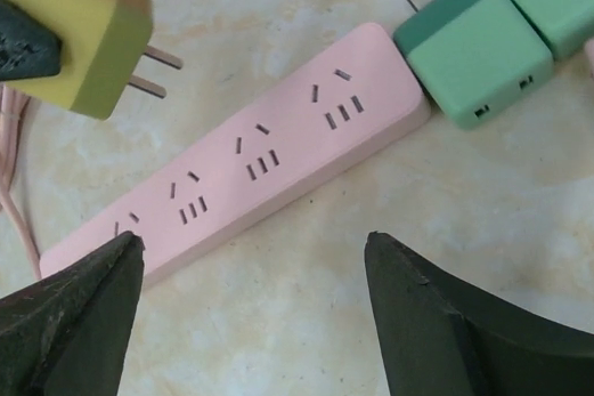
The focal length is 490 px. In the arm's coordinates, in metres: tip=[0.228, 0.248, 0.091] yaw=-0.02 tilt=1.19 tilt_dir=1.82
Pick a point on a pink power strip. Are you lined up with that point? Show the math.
Pink power strip: at (349, 105)
Where the gripper would land, going straight down: (361, 256)
Gap right in the picture ≈ 0.010 m (measured in the arm's xy plane; from this camera angle, the point appears left of the landing spot)
Gap up in the picture ≈ 0.057 m
Picture right, in the arm's axes = (cos(yaw), sin(yaw)) = (cos(-0.02), sin(-0.02)) = (1.000, -0.020)
Picture up, in the arm's axes = (-sin(yaw), cos(yaw)) = (0.020, 1.000)
Move = gap right · picture right + gap up · picture up = 0.010 · (1.000, -0.020) + 0.057 · (0.020, 1.000) = (0.011, 0.057) m
Target = tip + move = (0.228, 0.248) + (0.011, 0.057) = (0.239, 0.305) m
Distance to move = √(0.011² + 0.057²) = 0.058 m
Lined up (within 0.02 m)? 0.058 ≥ 0.02, so no
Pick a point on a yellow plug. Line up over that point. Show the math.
Yellow plug: at (83, 3)
Where the gripper would land, going straight down: (361, 256)
Gap right in the picture ≈ -0.027 m
Gap up in the picture ≈ 0.063 m
Picture right, in the arm's axes = (cos(yaw), sin(yaw)) = (cos(-0.02), sin(-0.02)) = (1.000, -0.020)
Picture up, in the arm's axes = (-sin(yaw), cos(yaw)) = (0.020, 1.000)
Move = gap right · picture right + gap up · picture up = -0.027 · (1.000, -0.020) + 0.063 · (0.020, 1.000) = (-0.026, 0.064) m
Target = tip + move = (0.228, 0.248) + (-0.026, 0.064) = (0.202, 0.312) m
Distance to move = √((-0.026)² + 0.064²) = 0.069 m
Lined up before moving (within 0.02 m)? 0.069 ≥ 0.02, so no
